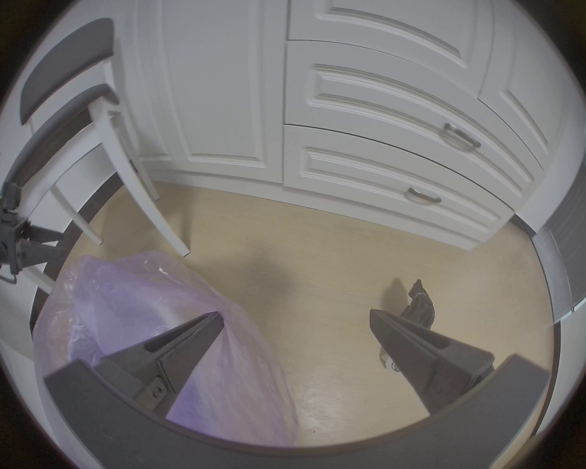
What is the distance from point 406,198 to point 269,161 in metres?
0.398

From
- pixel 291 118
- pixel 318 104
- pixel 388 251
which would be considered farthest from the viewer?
pixel 388 251

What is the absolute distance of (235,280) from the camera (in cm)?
37.1

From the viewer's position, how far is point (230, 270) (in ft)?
1.264

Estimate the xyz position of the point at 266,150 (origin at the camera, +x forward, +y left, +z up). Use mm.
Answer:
(389, 69, 224)

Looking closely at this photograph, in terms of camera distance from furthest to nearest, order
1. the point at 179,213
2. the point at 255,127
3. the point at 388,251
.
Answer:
the point at 179,213 > the point at 388,251 > the point at 255,127

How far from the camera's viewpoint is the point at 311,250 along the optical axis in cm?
43.2

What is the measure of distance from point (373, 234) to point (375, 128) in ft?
1.029

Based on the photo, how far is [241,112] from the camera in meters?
0.315

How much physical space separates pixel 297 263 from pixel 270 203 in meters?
0.242

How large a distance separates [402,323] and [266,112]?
424 millimetres

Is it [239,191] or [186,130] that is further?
[239,191]

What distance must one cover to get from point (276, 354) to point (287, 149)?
474 millimetres

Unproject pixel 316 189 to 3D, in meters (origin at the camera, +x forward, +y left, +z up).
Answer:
(0.445, -0.070, 0.132)

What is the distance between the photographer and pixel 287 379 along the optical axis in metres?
0.247

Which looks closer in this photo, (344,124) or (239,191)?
(344,124)

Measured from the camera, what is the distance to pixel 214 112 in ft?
1.055

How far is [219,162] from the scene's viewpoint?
0.451m

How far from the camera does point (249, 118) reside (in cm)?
32.5

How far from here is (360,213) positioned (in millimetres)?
485

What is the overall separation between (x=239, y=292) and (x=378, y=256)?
393 mm

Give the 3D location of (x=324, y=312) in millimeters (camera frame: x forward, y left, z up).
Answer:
(335, -72, -176)

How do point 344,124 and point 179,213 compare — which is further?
point 179,213
